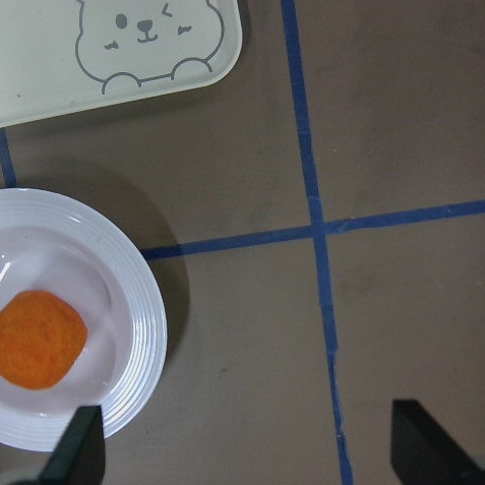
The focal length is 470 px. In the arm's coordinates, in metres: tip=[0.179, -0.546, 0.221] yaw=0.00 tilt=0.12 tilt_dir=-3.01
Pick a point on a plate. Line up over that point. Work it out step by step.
Plate: at (9, 241)
Spot straight below the gripper: (258, 275)
Error right in the picture ≈ -0.199 m
Error up in the picture ≈ 0.032 m
Picture right, in the arm's axes = (cos(yaw), sin(yaw)) = (cos(0.00), sin(0.00)) = (1.000, 0.000)
Picture up, in the arm's axes = (-sin(yaw), cos(yaw)) = (0.000, 1.000)
Move = error right × picture right + error up × picture up = -0.199 × (1.000, 0.000) + 0.032 × (0.000, 1.000) = (-0.199, 0.032) m
Target = tip + move = (0.179, -0.546) + (-0.199, 0.032) = (-0.020, -0.514) m
Distance to move = √((-0.199)² + 0.032²) = 0.202 m
Lined up to begin with (within 0.02 m)? 0.202 ≥ 0.02, so no
